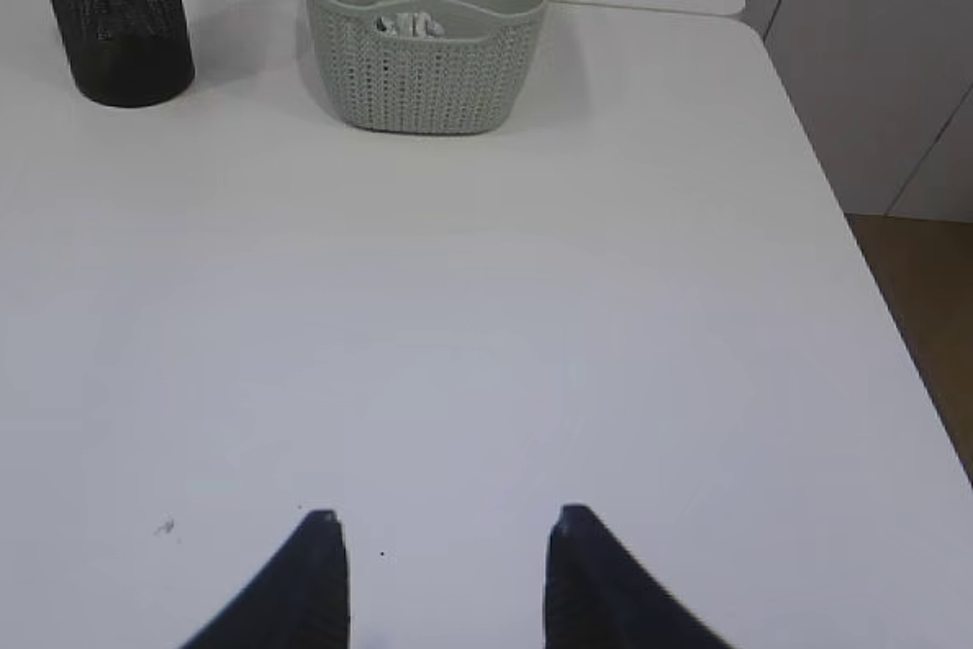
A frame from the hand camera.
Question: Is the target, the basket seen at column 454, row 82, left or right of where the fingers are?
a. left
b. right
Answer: b.

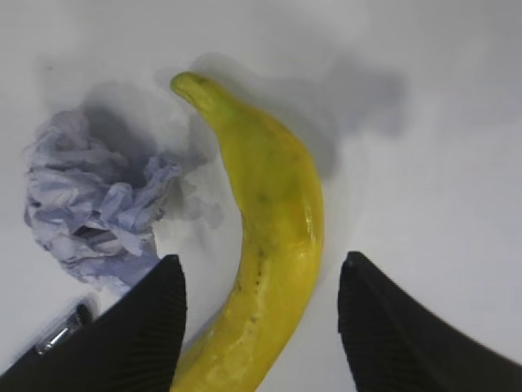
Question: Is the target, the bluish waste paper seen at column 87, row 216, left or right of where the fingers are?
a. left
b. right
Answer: a.

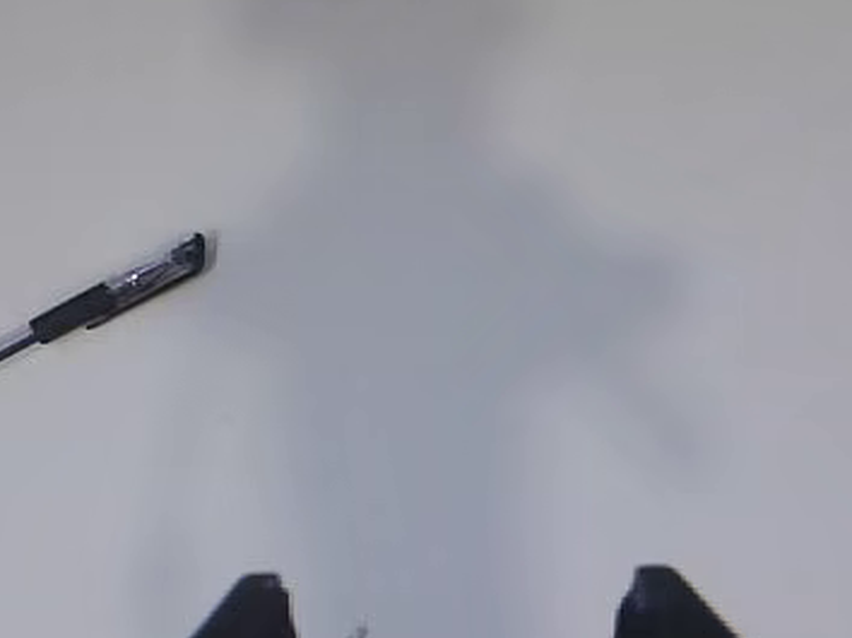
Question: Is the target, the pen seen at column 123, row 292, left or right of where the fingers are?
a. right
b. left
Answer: b.

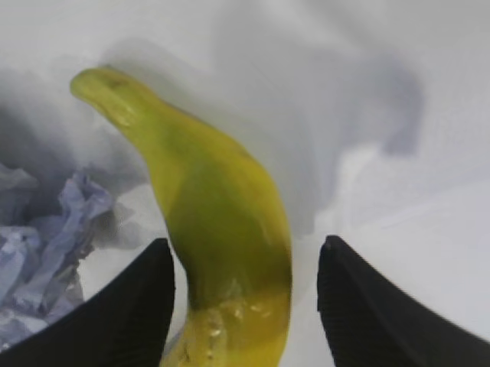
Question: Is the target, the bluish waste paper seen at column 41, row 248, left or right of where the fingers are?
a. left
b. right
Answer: a.

